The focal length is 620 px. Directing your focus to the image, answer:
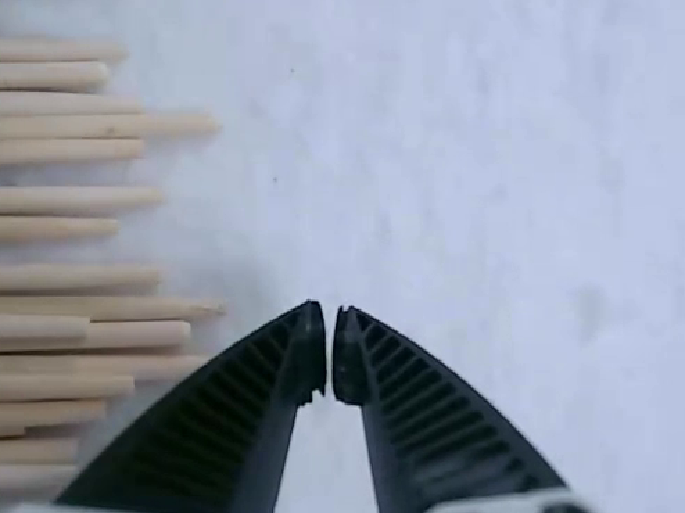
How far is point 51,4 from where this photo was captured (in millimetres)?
152

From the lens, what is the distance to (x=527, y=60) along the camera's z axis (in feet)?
0.569

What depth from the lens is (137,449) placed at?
93 mm

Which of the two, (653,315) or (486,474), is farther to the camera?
(653,315)

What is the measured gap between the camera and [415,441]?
0.305 feet

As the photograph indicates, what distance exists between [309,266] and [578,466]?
86 millimetres

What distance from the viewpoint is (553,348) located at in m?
0.161

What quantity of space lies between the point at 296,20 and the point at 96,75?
0.051m

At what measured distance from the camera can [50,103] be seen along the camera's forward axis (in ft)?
0.481

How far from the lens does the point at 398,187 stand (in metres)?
0.160

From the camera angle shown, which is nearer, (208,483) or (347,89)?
(208,483)

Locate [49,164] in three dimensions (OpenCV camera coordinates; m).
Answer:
(-0.067, -0.021, 0.146)

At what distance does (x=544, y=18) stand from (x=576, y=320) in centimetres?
8.6

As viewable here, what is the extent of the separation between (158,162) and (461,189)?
0.249ft

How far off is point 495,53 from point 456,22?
1.4 cm

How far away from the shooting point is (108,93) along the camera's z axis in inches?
5.95

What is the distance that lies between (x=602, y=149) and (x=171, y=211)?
0.118 meters

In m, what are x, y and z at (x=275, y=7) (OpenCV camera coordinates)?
(-0.017, -0.064, 0.162)

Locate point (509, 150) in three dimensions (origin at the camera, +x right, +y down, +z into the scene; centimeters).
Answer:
(4.5, -2.9, 16.8)

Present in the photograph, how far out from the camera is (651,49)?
182mm

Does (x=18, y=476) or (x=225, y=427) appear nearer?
(x=225, y=427)
